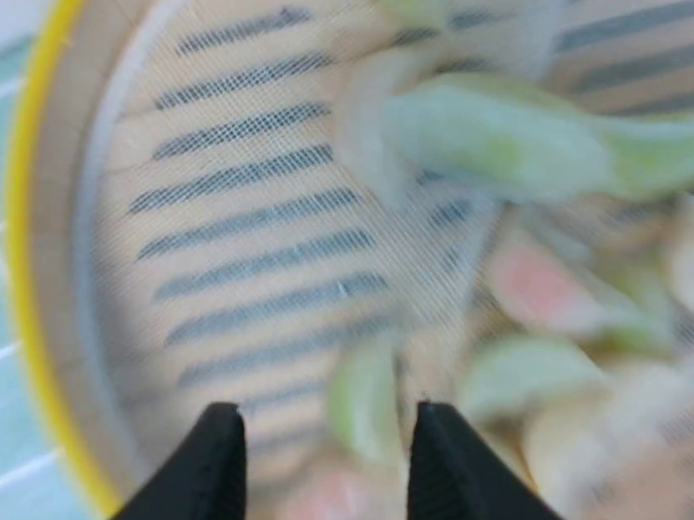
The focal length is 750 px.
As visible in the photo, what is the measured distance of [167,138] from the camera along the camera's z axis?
0.706 ft

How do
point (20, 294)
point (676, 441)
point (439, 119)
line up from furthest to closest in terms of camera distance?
point (676, 441) → point (439, 119) → point (20, 294)

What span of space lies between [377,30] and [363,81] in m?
0.017

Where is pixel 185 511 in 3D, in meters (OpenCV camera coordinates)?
(-0.018, 0.028, 0.082)

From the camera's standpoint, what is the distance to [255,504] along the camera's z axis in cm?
21.3

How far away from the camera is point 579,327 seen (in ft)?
0.664

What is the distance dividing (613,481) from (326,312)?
9.6 cm

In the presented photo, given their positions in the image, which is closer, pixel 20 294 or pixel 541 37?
pixel 20 294

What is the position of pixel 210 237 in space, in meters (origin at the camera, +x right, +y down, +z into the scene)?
(-0.040, -0.007, 0.218)

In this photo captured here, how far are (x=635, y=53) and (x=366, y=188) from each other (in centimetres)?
8.5

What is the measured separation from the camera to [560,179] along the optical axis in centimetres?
20.5

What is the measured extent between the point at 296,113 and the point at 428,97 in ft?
0.130

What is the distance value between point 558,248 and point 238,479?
5.29 inches

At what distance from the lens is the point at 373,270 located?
220 mm

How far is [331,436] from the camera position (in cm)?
21.7

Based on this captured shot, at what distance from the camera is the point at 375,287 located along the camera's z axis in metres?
0.220

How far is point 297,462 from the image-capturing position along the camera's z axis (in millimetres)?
217

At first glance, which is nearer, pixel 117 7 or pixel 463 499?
pixel 463 499

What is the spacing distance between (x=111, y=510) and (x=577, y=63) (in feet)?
0.566

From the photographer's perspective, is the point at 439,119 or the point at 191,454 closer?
the point at 191,454

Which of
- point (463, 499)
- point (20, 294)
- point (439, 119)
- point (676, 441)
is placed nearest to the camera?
point (463, 499)

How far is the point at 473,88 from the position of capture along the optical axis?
7.85 inches

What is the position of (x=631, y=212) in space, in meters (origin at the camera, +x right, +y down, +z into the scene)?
(0.080, -0.013, 0.216)
